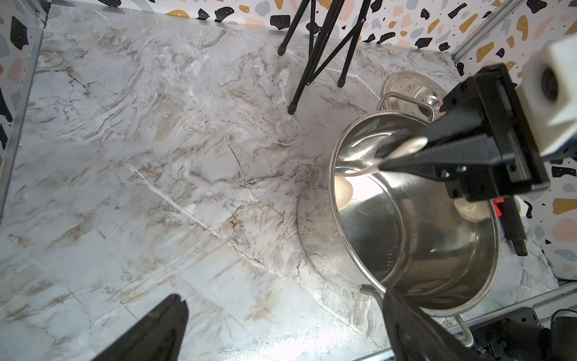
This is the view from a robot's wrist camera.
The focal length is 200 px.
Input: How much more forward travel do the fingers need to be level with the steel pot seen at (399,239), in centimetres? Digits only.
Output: 27.8
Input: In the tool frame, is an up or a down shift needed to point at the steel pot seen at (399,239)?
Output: down
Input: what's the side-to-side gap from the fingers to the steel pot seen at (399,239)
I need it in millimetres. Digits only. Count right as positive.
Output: 247
